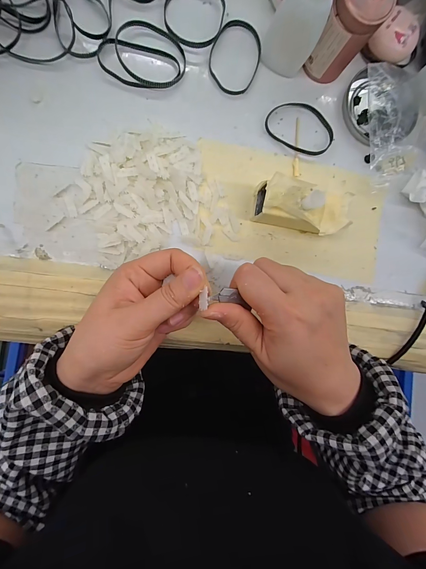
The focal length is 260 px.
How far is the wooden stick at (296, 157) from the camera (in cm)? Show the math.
Opposite edges: (296, 118), (296, 177)
Actual size ≈ 5.9 cm
Size in pixels = 177 − 118 = 59 px
Depth = focal length × actual size ÷ size in pixels = 260 × 5.9 ÷ 59 = 26.0 cm
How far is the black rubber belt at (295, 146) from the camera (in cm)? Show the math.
Opposite edges: (265, 129), (332, 129)
Actual size ≈ 6.7 cm
Size in pixels = 332 − 265 = 67 px
Depth = focal length × actual size ÷ size in pixels = 260 × 6.7 ÷ 67 = 26.0 cm
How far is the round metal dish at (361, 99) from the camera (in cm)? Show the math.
Opposite edges: (367, 67), (367, 145)
Actual size ≈ 7.9 cm
Size in pixels = 145 − 67 = 78 px
Depth = focal length × actual size ÷ size in pixels = 260 × 7.9 ÷ 78 = 26.3 cm
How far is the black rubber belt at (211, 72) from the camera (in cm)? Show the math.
Opposite edges: (234, 19), (234, 96)
Actual size ≈ 7.3 cm
Size in pixels = 96 − 19 = 77 px
Depth = focal length × actual size ÷ size in pixels = 260 × 7.3 ÷ 77 = 24.6 cm
